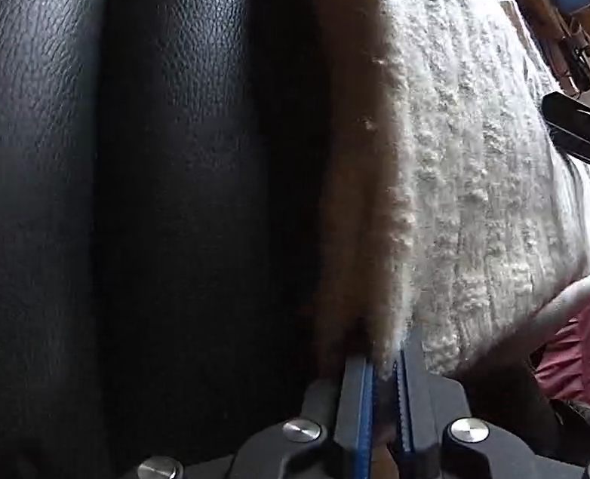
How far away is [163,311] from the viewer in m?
0.111

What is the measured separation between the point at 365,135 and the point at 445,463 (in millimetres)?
90

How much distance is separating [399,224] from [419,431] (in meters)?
0.056

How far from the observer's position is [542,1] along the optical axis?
1.132 m

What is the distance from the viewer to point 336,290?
0.396 feet

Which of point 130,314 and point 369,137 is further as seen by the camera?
point 369,137

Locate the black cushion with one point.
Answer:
(15, 66)

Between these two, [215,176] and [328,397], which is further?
[215,176]

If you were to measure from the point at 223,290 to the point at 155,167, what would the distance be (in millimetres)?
36

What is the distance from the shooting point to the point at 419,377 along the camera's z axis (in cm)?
9.8

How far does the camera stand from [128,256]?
0.356 feet

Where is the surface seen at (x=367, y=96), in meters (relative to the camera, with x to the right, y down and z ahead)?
(0.021, -0.042, 0.132)

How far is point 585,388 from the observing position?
93.2cm

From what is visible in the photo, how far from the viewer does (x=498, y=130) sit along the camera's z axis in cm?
18.9

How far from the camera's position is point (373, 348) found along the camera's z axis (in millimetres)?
112

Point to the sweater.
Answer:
[468,112]

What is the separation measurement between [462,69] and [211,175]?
0.117 meters

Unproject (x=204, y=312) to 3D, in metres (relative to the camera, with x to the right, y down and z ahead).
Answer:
(-0.024, 0.019, 0.117)
